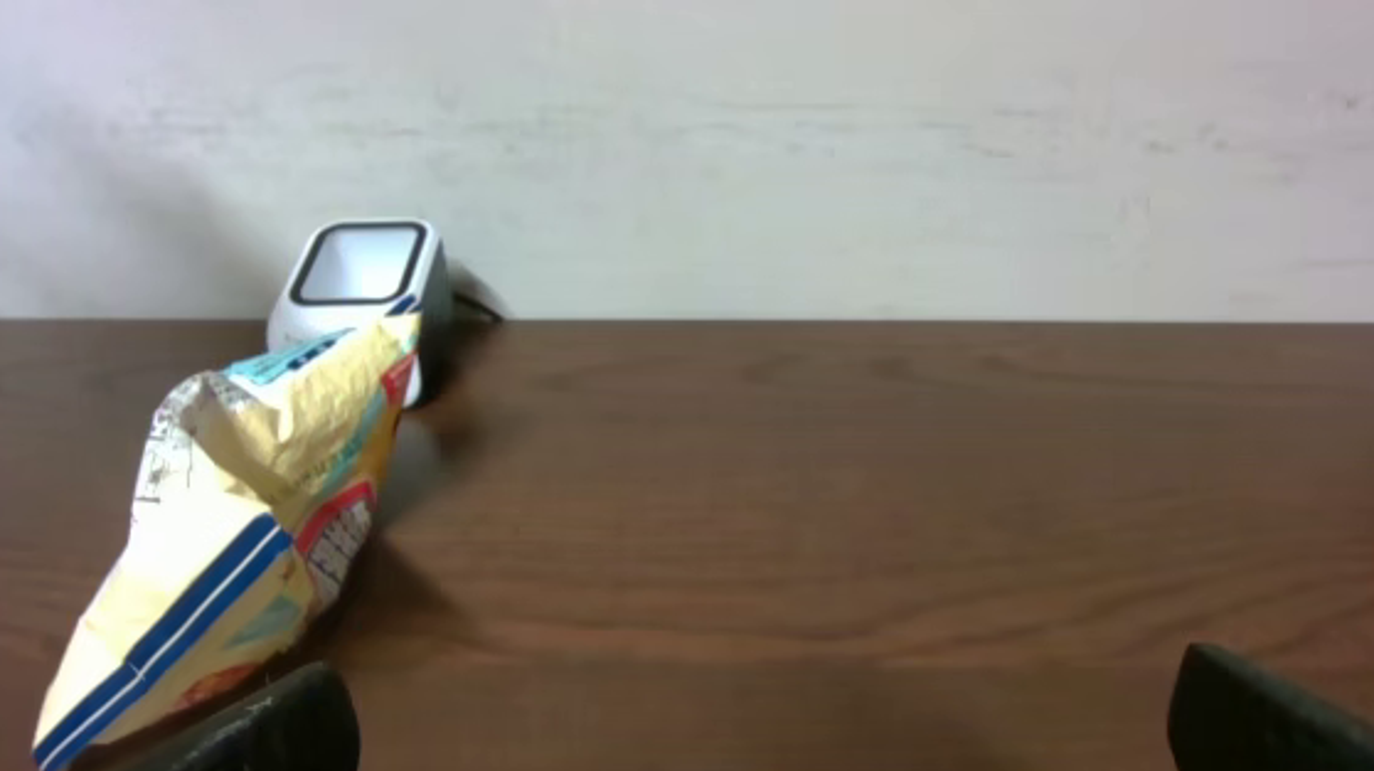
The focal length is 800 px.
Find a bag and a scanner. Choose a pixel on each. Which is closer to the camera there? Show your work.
Bag: at (227, 555), depth ≈ 27.1 cm
Scanner: at (353, 279), depth ≈ 49.3 cm
Depths: 27.1 < 49.3
Answer: bag
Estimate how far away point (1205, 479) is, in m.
0.42
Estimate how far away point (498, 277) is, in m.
0.60
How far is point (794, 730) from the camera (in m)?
0.29
